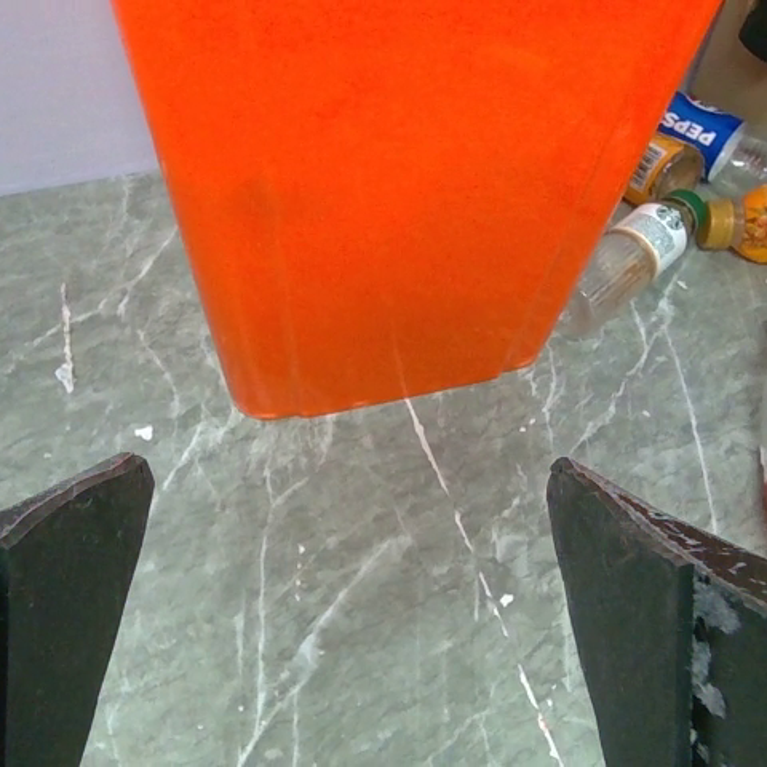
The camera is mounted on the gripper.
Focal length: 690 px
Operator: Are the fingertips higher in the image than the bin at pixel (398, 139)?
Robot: No.
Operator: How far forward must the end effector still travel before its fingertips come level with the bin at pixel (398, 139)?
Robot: 18.9 centimeters.
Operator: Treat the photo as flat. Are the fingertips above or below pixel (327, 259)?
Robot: Below.
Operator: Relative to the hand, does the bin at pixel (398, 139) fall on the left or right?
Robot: Right.
